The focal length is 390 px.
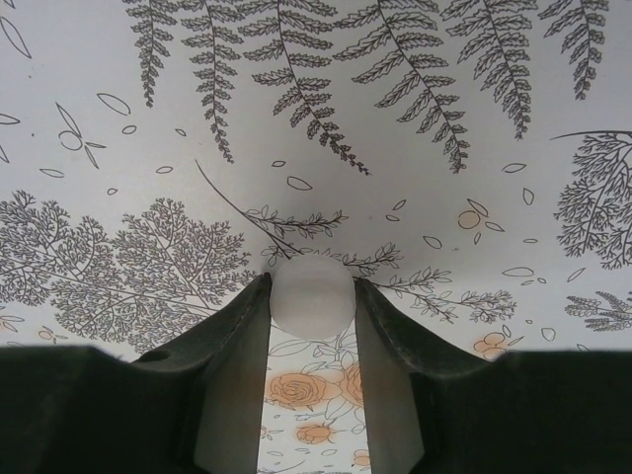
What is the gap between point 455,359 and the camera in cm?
7.2

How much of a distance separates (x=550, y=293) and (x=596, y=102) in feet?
0.238

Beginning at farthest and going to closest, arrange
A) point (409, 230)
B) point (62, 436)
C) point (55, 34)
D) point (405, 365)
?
point (409, 230)
point (55, 34)
point (405, 365)
point (62, 436)

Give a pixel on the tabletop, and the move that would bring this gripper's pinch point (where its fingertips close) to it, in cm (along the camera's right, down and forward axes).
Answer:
(99,118), offset (-6.5, -5.4, -3.2)

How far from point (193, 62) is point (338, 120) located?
0.044 meters

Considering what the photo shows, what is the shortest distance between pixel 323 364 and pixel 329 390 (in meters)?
0.019

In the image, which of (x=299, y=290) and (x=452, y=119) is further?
(x=299, y=290)

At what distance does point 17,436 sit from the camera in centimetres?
3.0

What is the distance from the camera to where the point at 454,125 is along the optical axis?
11.4cm

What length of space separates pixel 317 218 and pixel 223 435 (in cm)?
7.7

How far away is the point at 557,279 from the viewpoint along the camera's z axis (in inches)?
5.68

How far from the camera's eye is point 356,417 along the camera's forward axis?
198 millimetres

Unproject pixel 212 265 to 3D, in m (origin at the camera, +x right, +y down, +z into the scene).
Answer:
(-0.040, 0.011, 0.146)

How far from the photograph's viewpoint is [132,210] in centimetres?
13.4

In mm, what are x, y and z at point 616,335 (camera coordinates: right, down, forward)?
(123, 41, 159)

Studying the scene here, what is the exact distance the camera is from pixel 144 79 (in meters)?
0.110

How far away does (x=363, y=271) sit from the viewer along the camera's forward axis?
14.5 cm

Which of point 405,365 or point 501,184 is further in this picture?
point 501,184

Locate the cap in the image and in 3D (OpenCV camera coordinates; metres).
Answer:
(313, 293), at (-0.002, 0.021, 0.137)
